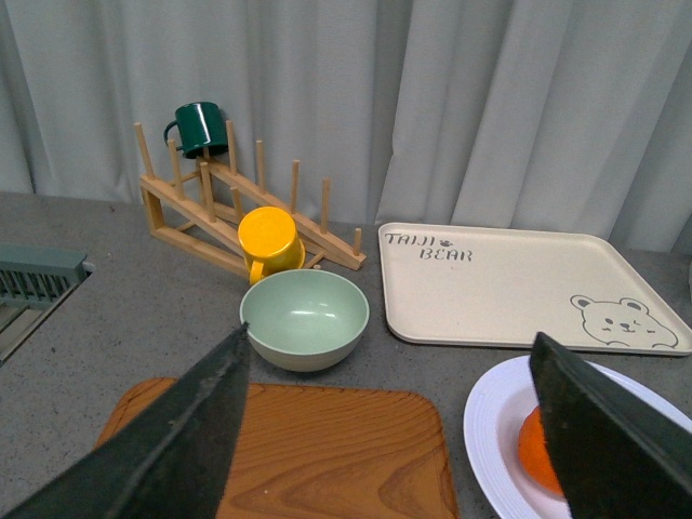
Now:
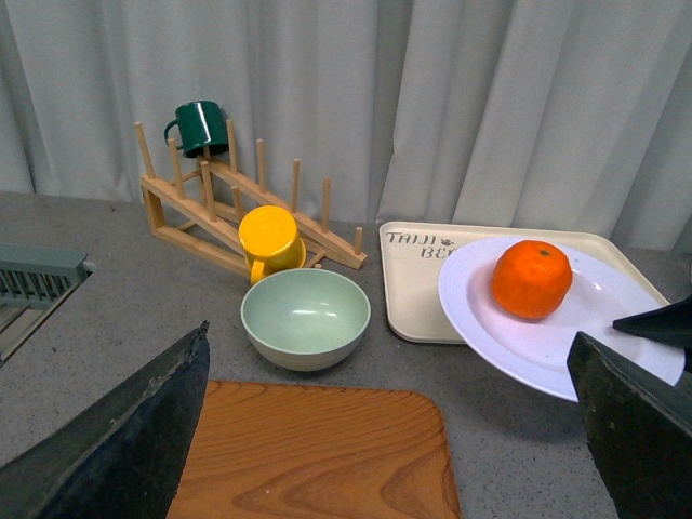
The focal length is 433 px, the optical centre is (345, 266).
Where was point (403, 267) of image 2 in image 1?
[402, 268]
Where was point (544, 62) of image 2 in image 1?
[542, 63]
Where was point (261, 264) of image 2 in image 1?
[260, 265]
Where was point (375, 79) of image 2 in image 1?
[374, 80]
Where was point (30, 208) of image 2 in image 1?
[30, 208]
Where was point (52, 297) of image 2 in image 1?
[51, 298]
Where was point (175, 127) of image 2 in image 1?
[175, 127]
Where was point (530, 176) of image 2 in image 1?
[529, 178]
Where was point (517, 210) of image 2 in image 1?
[516, 211]
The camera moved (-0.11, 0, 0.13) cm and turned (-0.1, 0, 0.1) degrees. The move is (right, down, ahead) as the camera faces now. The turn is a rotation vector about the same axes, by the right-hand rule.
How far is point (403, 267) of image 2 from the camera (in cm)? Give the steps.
In image 1: (402, 268)
Lens distortion: small
Without the rotation = (402, 268) rotated by (0.1, 0, -0.1) degrees = (402, 267)
Disparity in x = 402 − 403 = -1 px, too small to triangulate
Depth by eye ≈ 63.5 cm
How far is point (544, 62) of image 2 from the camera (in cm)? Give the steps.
In image 1: (542, 63)
Lens distortion: small
Without the rotation = (542, 63) rotated by (0.1, 0, -0.1) degrees = (542, 62)
Disparity in x = 542 − 544 = -2 px, too small to triangulate
Depth by eye ≈ 57.2 cm
